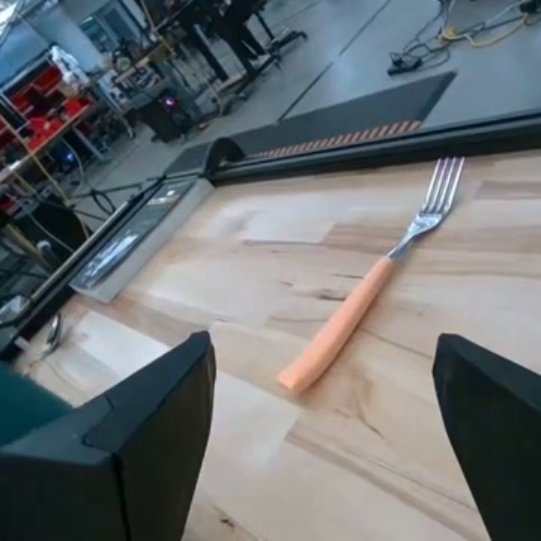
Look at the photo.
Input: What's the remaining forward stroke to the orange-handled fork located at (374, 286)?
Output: ~19.8 centimeters
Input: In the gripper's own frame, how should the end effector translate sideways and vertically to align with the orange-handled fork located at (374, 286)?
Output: right 4.7 centimeters; down 6.2 centimeters
